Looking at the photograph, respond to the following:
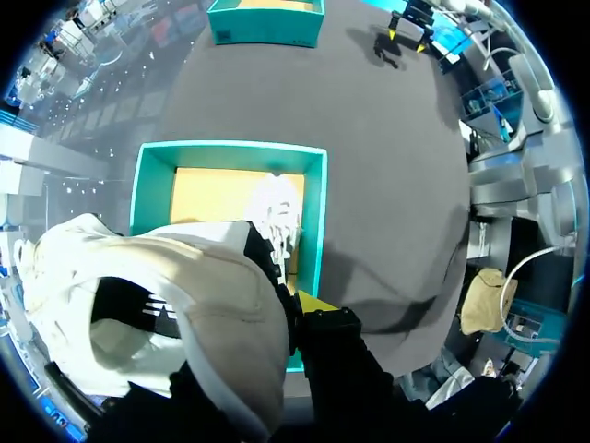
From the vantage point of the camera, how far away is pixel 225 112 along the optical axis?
1.253ft

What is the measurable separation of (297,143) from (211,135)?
0.192 meters

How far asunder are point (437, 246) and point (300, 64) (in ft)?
2.108

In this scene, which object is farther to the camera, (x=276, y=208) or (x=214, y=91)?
(x=214, y=91)

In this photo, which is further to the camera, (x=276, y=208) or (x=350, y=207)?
(x=350, y=207)

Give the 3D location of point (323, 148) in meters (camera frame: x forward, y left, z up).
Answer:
(0.408, -0.076, 0.162)

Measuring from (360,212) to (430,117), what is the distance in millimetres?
443

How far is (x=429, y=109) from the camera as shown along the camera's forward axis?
446mm

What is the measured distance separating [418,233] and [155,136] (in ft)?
2.348

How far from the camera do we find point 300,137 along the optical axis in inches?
15.82

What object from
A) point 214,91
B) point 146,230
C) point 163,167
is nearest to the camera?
point 146,230

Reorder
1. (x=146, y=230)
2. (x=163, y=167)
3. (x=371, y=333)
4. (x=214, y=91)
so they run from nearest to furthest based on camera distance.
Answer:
(x=146, y=230)
(x=163, y=167)
(x=214, y=91)
(x=371, y=333)

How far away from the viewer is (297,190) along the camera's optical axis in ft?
1.306

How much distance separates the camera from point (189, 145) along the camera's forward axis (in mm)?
247

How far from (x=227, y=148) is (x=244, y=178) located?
12.5cm

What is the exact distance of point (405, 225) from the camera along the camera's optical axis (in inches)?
17.03

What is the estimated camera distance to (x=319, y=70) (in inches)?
15.98

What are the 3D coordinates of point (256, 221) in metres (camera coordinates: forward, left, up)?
(0.315, 0.052, 0.000)

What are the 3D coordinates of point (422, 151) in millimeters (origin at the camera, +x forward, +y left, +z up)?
(440, -385, 200)

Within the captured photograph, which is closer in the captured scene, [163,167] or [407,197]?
[163,167]

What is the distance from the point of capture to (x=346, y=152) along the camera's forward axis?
0.414 m

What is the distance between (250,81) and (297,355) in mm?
614

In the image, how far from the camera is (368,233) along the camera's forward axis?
42.1 centimetres
